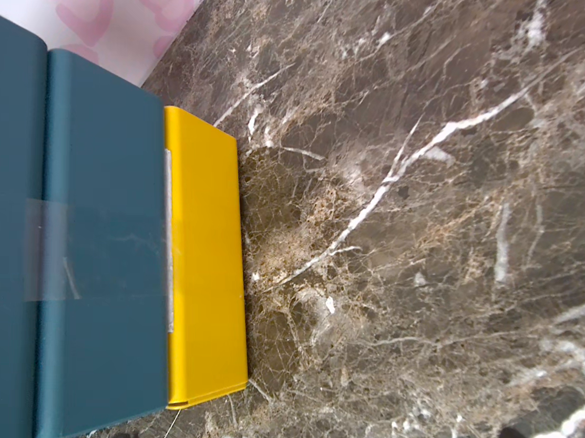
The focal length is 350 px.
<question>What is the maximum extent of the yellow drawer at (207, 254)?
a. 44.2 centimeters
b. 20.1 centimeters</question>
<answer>b.</answer>
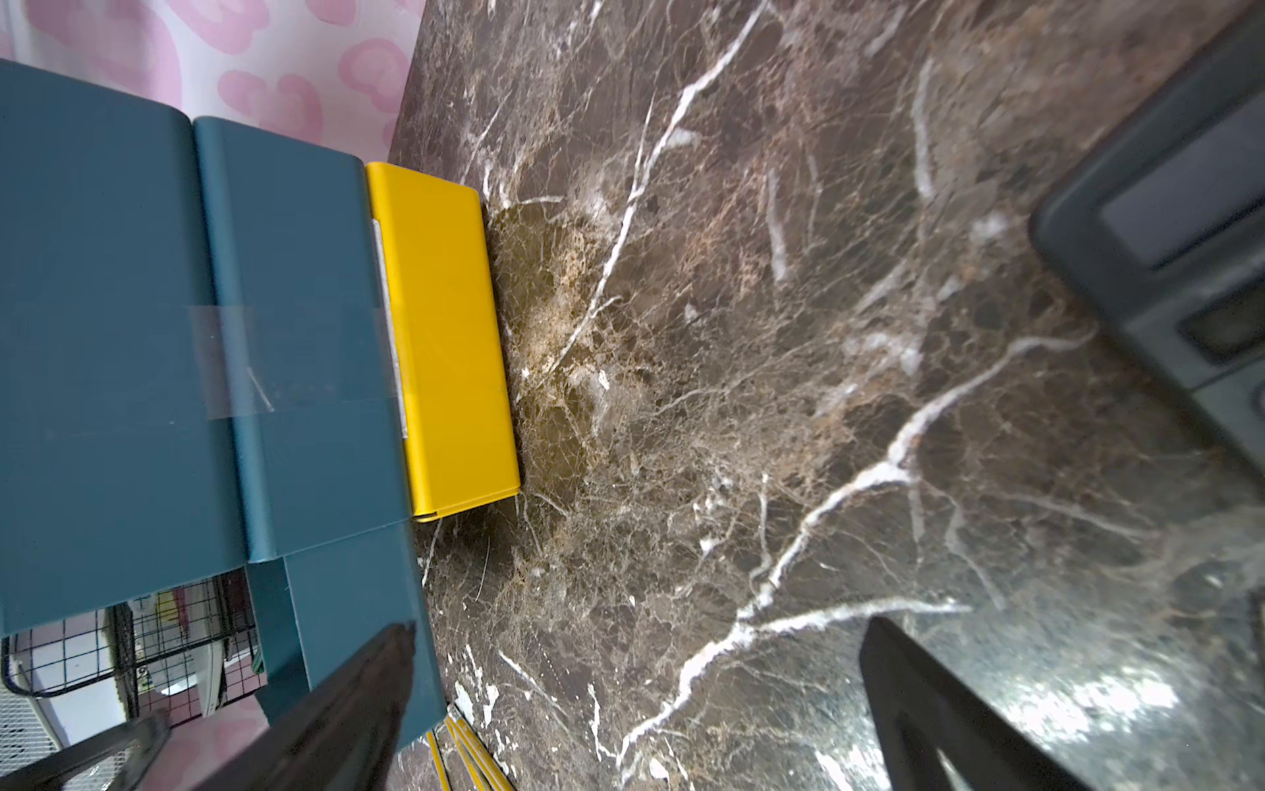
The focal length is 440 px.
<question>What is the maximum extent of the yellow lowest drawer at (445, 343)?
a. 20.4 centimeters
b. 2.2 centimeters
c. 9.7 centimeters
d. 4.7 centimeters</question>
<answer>a.</answer>
